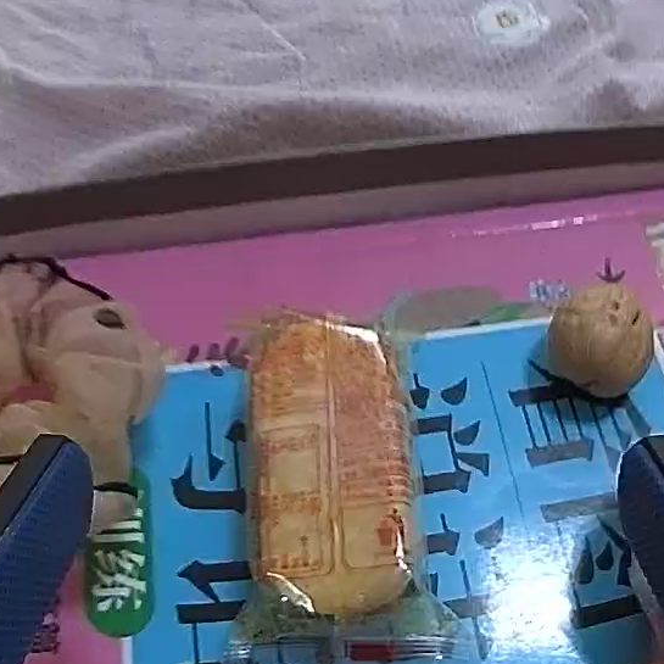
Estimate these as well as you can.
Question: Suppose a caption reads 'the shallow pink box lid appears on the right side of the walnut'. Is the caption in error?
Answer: yes

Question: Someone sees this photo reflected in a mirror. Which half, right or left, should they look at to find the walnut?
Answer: left

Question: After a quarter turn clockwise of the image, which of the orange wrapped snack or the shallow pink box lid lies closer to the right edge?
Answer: the shallow pink box lid

